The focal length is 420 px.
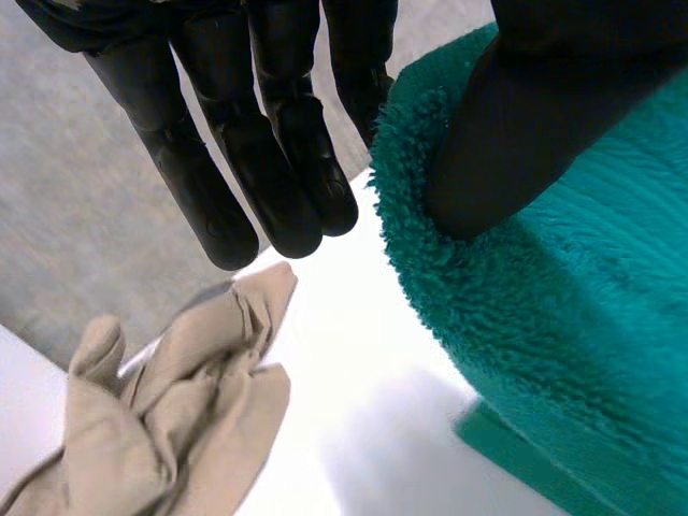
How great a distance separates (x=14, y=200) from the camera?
55.6 centimetres

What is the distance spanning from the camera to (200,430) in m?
0.31

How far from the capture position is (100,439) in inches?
10.75

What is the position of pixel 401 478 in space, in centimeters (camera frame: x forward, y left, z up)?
(24.0, -3.2, -12.4)

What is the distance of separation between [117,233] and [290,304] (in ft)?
1.03

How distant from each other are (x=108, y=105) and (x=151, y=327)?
1.086 ft

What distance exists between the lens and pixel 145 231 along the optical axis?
626 millimetres

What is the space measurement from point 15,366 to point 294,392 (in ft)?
1.49

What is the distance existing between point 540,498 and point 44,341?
0.68m

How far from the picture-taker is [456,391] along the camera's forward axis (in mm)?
264

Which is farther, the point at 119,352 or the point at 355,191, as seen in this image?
the point at 355,191

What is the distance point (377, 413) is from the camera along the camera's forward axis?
28.6cm

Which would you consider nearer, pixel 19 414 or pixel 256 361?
pixel 256 361

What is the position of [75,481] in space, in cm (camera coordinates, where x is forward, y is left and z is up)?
(26.9, 17.3, -14.1)

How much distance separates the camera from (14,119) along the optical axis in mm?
534

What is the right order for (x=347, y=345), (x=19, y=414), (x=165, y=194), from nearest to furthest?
1. (x=347, y=345)
2. (x=19, y=414)
3. (x=165, y=194)

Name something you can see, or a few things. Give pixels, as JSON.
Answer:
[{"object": "green towel", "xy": [570, 323]}]

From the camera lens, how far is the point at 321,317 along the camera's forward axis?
417 millimetres
